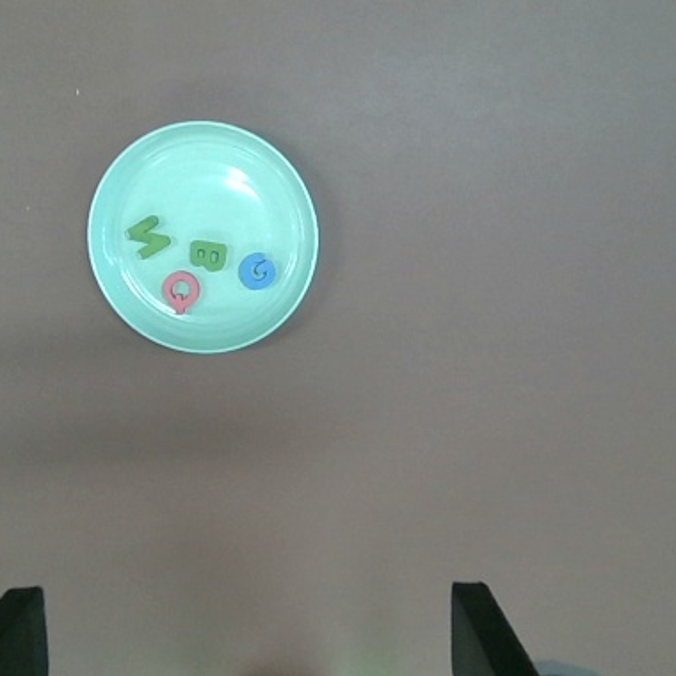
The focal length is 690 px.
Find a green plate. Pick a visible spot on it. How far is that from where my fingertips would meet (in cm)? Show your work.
Where the fingertips would meet: at (248, 596), depth ~ 16.4 cm
Green plate: at (201, 219), depth ~ 61.0 cm
Ahead = object depth - fingertip depth = 61.0 - 16.4 = 44.6 cm
Right of the fingertips ~ -7.1 cm
Down from the fingertips ~ -17.2 cm
Total distance = sqrt(ahead**2 + right**2 + down**2) = sqrt(44.6**2 + (-7.1)**2 + (-17.2)**2) = 48.3 cm
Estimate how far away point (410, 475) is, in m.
0.66
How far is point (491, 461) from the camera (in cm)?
65.6
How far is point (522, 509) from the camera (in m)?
0.67
